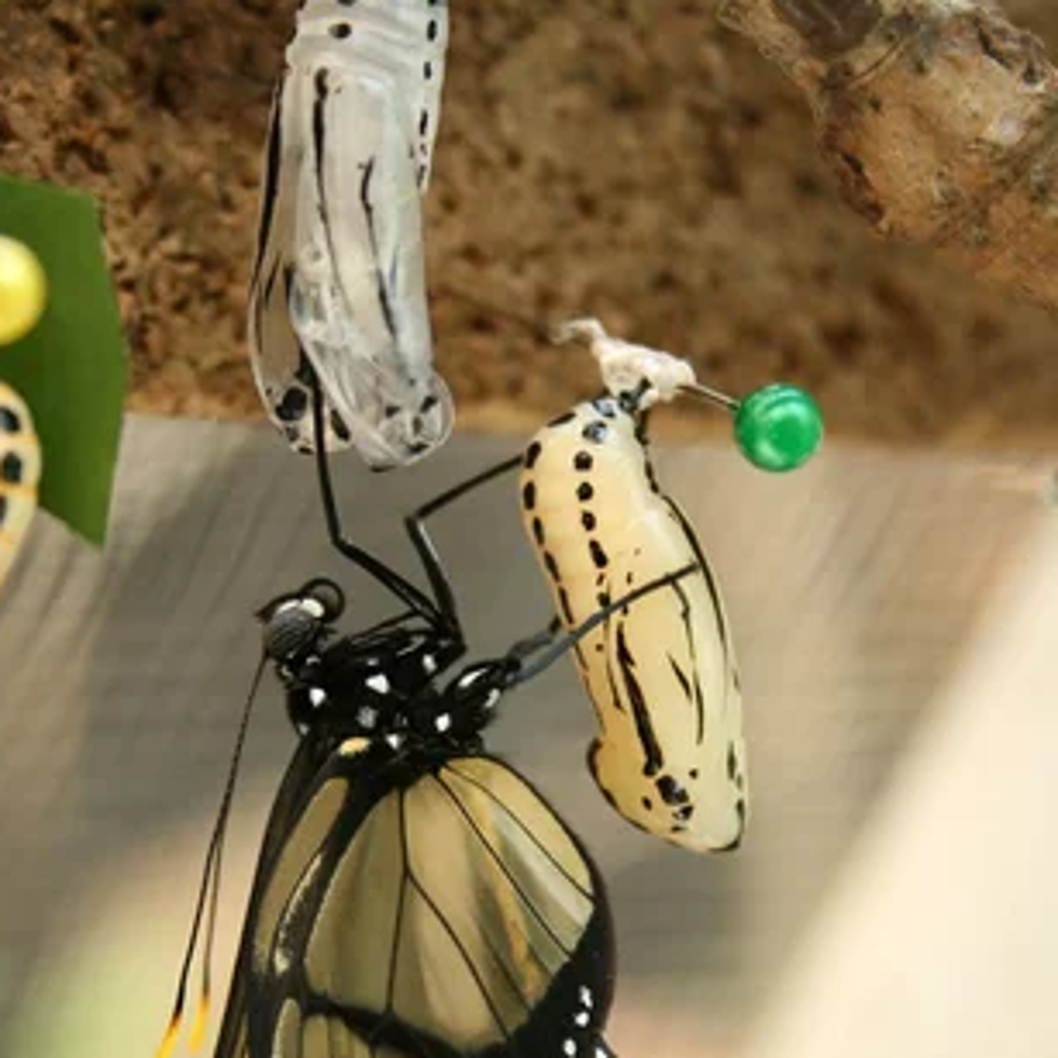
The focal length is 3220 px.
Tell me the distance from the viewpoint to the pin at x=670, y=377.
1. 0.258 m 2. 0.163 m
2
For this image, determine the depth of the white and black chrysalis at x=353, y=201.
1. 0.153 m 2. 0.107 m 3. 0.220 m 4. 0.316 m
1
How far off is the point at x=694, y=684 from whoever took this picture?
1. 0.042 m 2. 0.160 m 3. 0.082 m
2
Would the point at x=921, y=322 be farther from the viewpoint than the point at x=556, y=480?
1. Yes 2. No
1
Let me know the depth of the point at x=32, y=43.
1. 0.177 m 2. 0.283 m 3. 0.111 m 4. 0.069 m
1
Distance of the pin at x=670, y=377 relative to the white and black chrysalis at x=353, y=201 in m?
0.020 m
